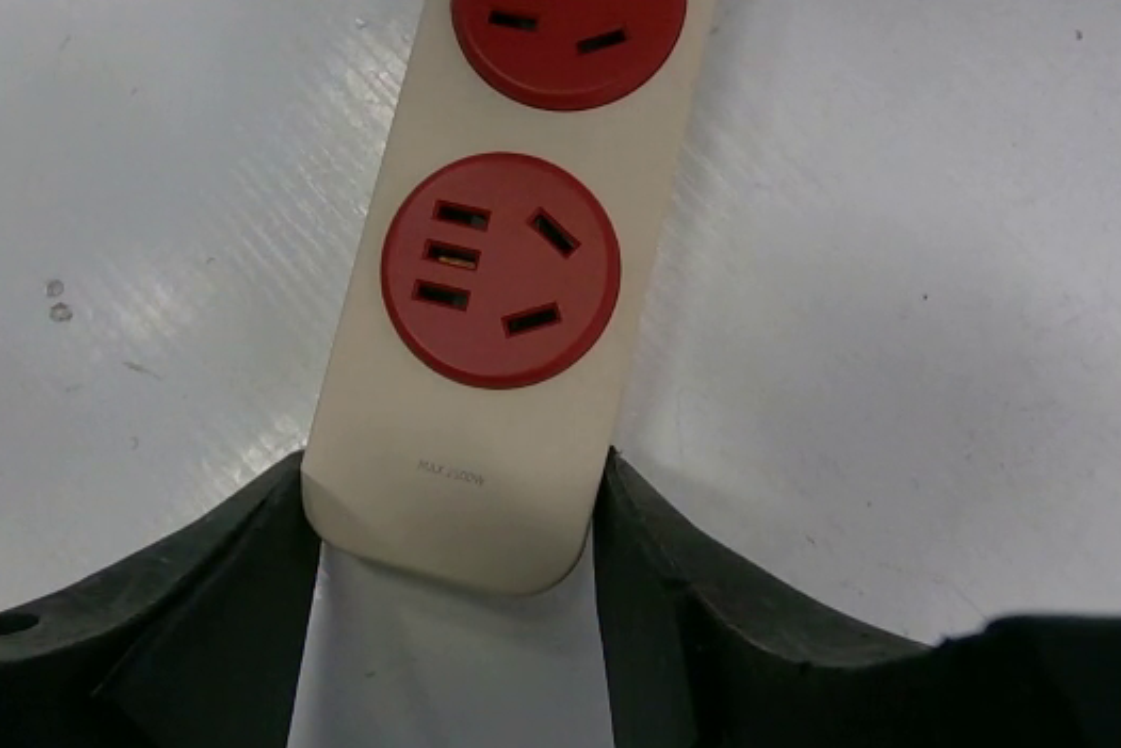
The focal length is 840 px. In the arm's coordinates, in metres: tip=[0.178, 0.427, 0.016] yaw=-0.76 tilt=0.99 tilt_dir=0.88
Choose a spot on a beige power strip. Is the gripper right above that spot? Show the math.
Beige power strip: at (440, 478)
Where the gripper would land: (454, 477)
Gap right in the picture ≈ 0.001 m
Gap up in the picture ≈ 0.001 m
Picture right, in the arm's axes = (cos(yaw), sin(yaw)) = (cos(-0.76), sin(-0.76)) = (0.725, -0.689)
Picture up, in the arm's axes = (-sin(yaw), cos(yaw)) = (0.689, 0.725)
Move = gap right × picture right + gap up × picture up = 0.001 × (0.725, -0.689) + 0.001 × (0.689, 0.725) = (0.001, 0.000) m
New position = tip + move = (0.178, 0.427) + (0.001, 0.000) = (0.179, 0.427) m
Length of the move = √(0.001² + 0.000²) = 0.001 m
Lined up (within 0.02 m)? 0.001 < 0.02, so yes
